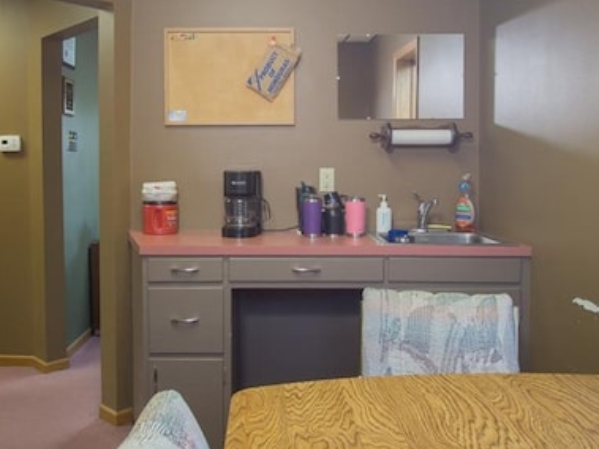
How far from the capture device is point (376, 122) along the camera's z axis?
8.95 ft

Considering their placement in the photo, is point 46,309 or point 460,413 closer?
point 460,413

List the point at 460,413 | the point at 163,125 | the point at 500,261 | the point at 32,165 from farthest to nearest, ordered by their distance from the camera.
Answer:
the point at 32,165 > the point at 163,125 > the point at 500,261 > the point at 460,413

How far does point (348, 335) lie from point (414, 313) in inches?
50.9

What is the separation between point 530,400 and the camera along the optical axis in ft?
3.89

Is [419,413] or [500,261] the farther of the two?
[500,261]

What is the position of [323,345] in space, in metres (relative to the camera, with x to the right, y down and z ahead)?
(0.12, 0.63, 2.79)

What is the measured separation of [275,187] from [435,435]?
6.06ft

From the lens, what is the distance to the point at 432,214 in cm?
279

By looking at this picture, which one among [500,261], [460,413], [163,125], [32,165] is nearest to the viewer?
[460,413]

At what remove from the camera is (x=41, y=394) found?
3056 millimetres

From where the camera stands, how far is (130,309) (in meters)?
2.73

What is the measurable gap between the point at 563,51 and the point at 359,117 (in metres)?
1.05

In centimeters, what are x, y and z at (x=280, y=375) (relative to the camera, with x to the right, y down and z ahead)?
(-10, 79, 282)

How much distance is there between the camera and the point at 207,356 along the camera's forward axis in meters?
2.25

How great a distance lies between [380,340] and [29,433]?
203 centimetres

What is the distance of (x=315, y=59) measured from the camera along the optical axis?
2.68 m

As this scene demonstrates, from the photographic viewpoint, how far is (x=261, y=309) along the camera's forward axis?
276 centimetres

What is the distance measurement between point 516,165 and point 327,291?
3.58ft

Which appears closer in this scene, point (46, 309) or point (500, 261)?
point (500, 261)

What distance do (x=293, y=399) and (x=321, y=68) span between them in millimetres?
1928

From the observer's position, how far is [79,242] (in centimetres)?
379

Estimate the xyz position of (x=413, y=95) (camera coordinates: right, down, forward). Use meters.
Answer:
(0.59, -0.68, 2.72)
